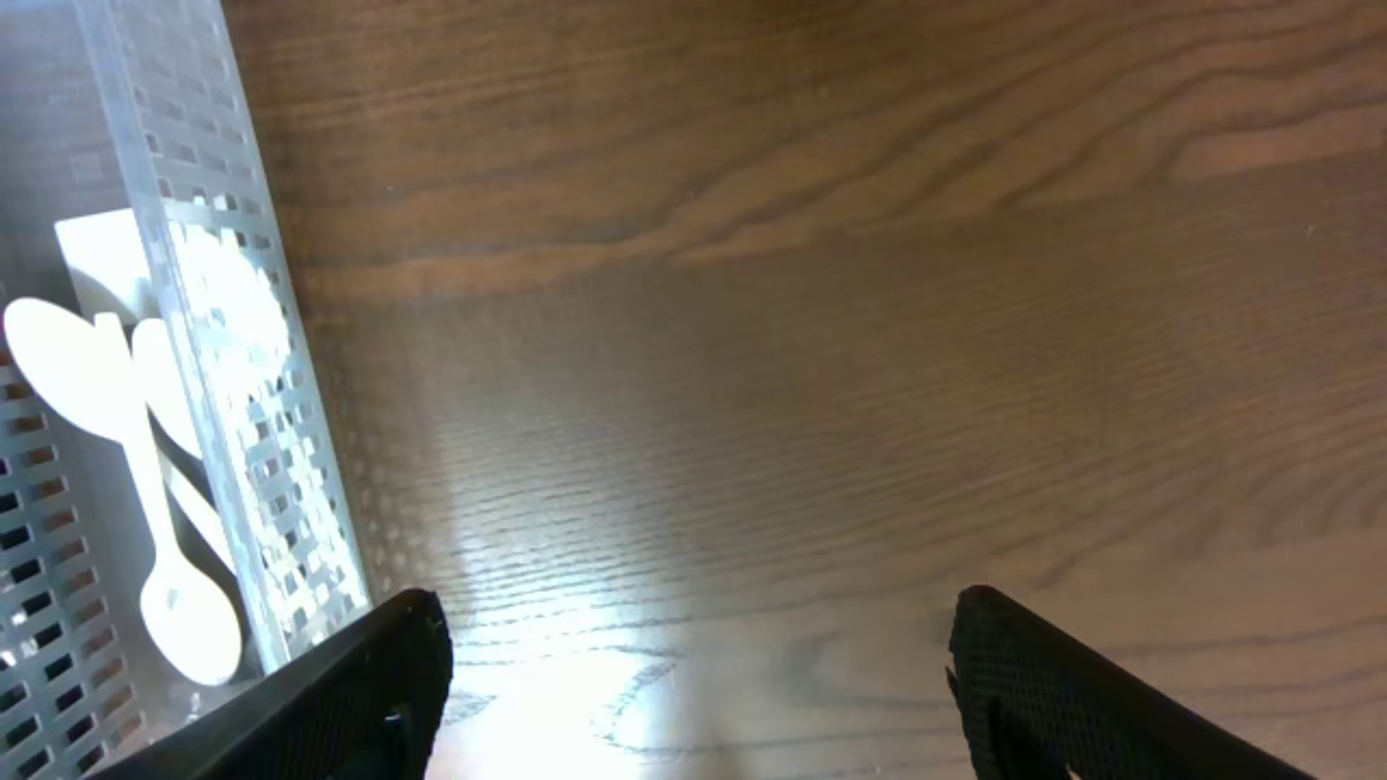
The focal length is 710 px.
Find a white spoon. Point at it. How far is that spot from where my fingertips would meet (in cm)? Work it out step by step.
Where the fingertips would meet: pixel (685, 644), depth ≈ 9.5 cm
White spoon: pixel (74, 365), depth ≈ 27.4 cm
Forward = object depth - fingertip depth = 27.4 - 9.5 = 17.9 cm
Right of the fingertips ≈ -24.0 cm
Down from the fingertips ≈ -4.3 cm
Straight-line distance = √(forward² + right² + down²) = √(17.9² + (-24.0)² + (-4.3)²) = 30.2 cm
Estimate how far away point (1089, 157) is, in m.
0.30
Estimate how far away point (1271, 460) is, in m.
0.33
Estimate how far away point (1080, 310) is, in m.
0.32
